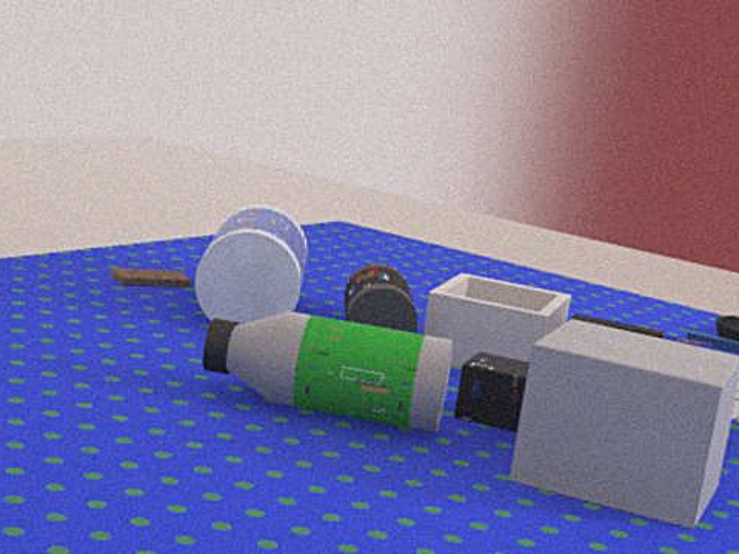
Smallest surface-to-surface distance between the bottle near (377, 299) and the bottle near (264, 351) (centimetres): 10.6 centimetres
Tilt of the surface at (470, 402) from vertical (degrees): 0°
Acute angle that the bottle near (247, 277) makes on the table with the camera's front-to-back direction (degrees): 2°
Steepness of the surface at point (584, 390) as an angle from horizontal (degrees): 90°
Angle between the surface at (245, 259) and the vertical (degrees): 0°
